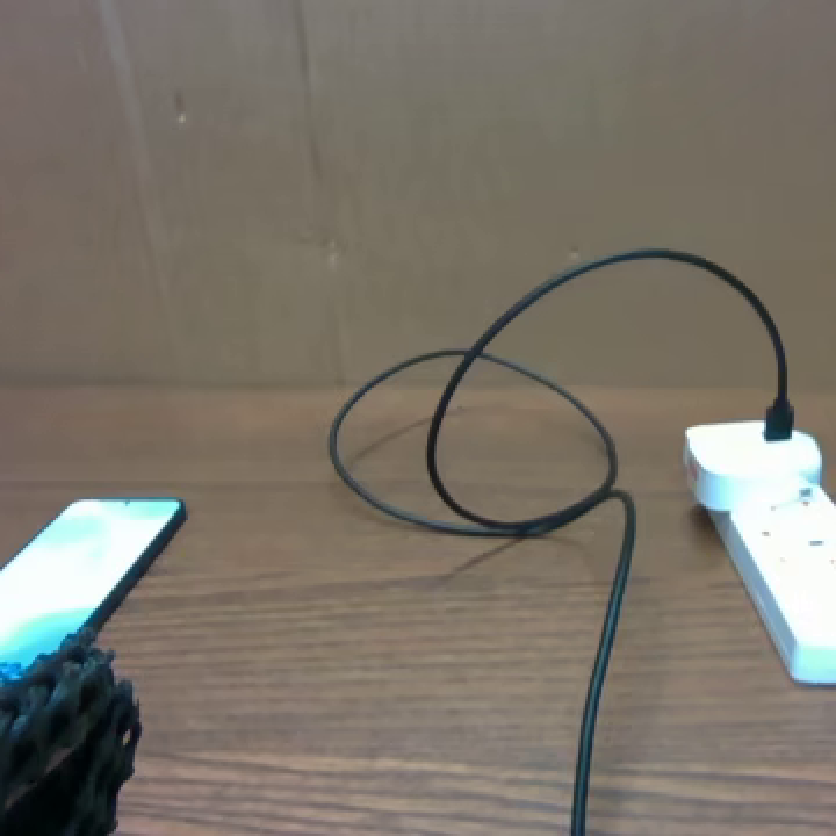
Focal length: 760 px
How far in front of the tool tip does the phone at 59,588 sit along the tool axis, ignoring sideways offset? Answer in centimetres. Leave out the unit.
24.3
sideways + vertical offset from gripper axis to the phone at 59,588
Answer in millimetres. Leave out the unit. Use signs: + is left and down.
+238, +173
